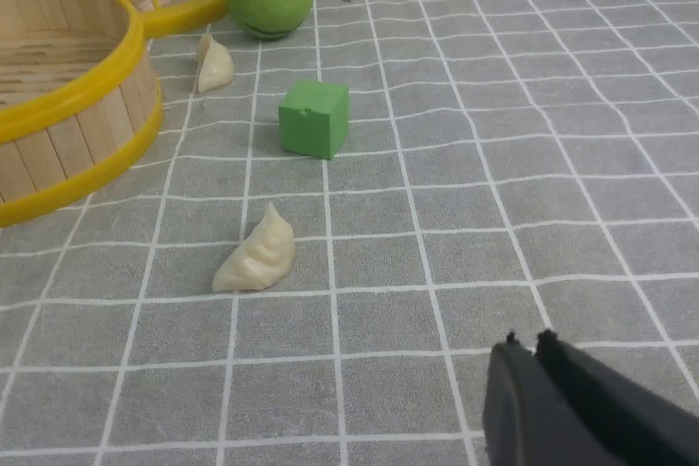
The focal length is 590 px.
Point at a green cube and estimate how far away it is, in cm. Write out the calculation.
Pixel: (314, 104)
Opposite edges: (308, 155), (317, 81)
Span in the image = √((317 − 308)² + (155 − 81)²) = 75 px
True span ≈ 4.7 cm
Depth = focal length × true span / span in the image = 590 × 4.7 / 75 = 37.0 cm
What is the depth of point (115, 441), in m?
0.242
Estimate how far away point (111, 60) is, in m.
0.352
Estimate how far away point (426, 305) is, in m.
0.283
